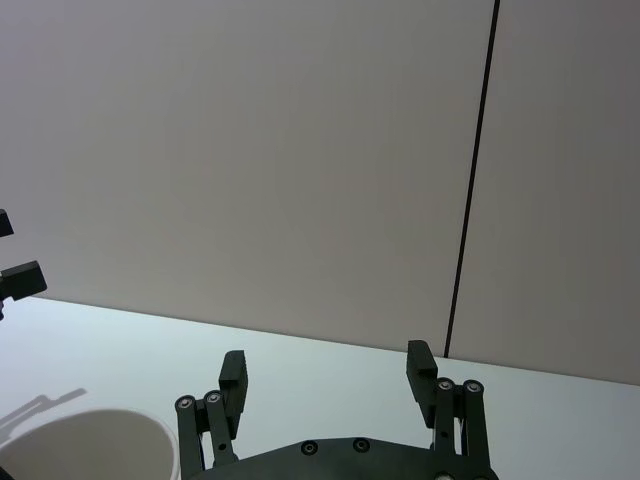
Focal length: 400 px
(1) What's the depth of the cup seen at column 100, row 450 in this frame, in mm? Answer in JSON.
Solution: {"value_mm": 196}
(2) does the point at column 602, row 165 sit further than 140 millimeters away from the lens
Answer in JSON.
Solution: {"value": true}
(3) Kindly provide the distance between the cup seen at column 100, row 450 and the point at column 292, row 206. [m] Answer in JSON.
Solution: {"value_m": 0.269}
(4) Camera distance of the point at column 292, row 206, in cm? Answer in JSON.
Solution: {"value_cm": 41.0}
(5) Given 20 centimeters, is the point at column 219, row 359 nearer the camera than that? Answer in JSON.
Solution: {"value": false}
